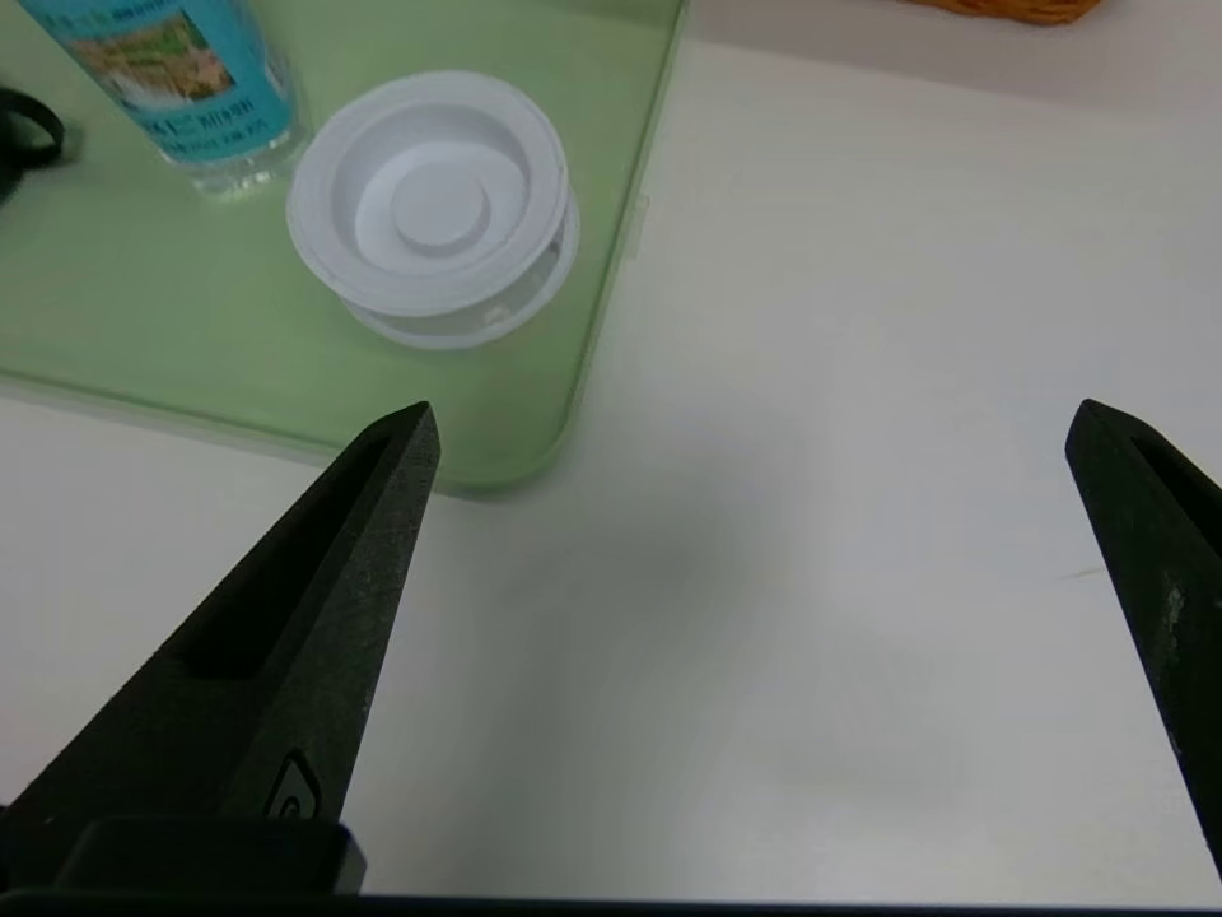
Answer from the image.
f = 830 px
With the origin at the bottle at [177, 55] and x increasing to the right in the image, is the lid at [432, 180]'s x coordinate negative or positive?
Positive
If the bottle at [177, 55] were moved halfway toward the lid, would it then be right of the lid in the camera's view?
No
